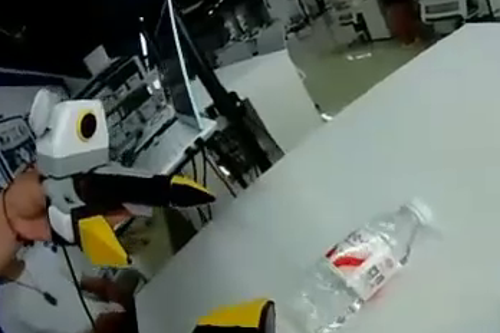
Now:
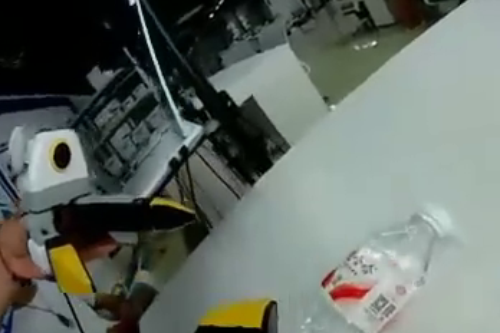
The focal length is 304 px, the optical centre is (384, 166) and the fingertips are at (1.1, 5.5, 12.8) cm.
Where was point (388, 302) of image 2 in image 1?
[379, 272]
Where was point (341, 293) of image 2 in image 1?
[342, 262]
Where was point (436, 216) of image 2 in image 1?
[420, 209]
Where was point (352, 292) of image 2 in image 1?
[351, 261]
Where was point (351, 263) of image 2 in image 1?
[351, 240]
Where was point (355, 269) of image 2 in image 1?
[354, 243]
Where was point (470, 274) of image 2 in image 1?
[445, 258]
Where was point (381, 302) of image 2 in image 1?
[374, 271]
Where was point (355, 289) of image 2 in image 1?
[354, 258]
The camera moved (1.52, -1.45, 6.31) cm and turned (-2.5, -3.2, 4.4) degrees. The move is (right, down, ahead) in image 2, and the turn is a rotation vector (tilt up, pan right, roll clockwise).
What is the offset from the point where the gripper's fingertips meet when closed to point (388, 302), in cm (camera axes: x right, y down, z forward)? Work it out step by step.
Match in image 1: (379, 272)
Lens distortion: too large to triangulate
Depth by eye ≈ 20.5 cm
Right of the camera ≈ 0.3 cm
Down from the camera ≈ 9.9 cm
From the fingertips = (right, down, depth) - fingertips = (0.3, 9.9, 20.5) - (1.1, 5.5, 12.8) = (-0.8, 4.4, 7.7) cm
Between the fingers? no
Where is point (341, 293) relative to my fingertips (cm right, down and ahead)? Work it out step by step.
Match in image 1: (342, 262)
Lens distortion: too large to triangulate
Depth by eye ≈ 20.2 cm
Right of the camera ≈ -3.1 cm
Down from the camera ≈ 9.1 cm
From the fingertips = (right, down, depth) - fingertips = (-3.1, 9.1, 20.2) - (1.1, 5.5, 12.8) = (-4.2, 3.6, 7.4) cm
Between the fingers? no
